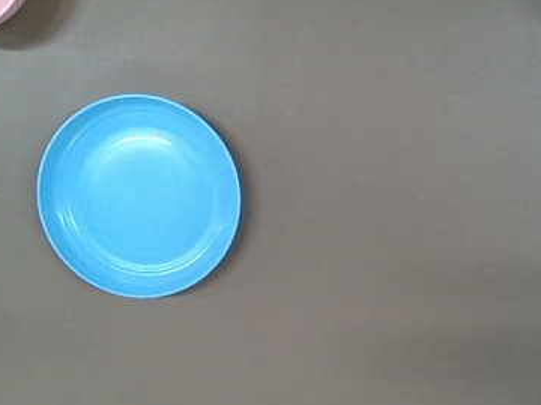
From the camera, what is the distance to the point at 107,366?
24.26 inches

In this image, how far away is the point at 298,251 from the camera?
587mm

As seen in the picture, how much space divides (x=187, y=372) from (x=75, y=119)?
0.281 m

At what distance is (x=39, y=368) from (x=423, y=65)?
50.4cm

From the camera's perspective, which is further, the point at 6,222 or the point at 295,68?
the point at 6,222

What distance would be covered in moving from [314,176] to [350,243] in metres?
0.077

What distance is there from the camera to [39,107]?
0.588 m

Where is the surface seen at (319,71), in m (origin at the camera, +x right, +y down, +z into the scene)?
(0.048, -0.126, 0.565)

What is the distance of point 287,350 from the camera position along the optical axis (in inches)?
23.63

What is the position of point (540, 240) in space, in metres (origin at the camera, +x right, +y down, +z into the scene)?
(0.271, 0.039, 0.569)

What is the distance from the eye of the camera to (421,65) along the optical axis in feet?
1.829

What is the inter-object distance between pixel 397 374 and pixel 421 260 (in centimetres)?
12.4

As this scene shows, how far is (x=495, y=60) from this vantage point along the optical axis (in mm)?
552

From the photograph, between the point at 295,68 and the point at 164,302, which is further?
the point at 164,302

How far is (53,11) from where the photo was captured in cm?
57.5

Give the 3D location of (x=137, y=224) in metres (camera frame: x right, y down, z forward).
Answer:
(-0.133, 0.022, 0.589)

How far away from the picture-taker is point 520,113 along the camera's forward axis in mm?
556

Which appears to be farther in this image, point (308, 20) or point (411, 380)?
point (411, 380)

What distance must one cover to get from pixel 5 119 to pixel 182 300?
0.253 metres

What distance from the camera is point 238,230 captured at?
588mm

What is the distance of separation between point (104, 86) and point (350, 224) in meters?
0.278
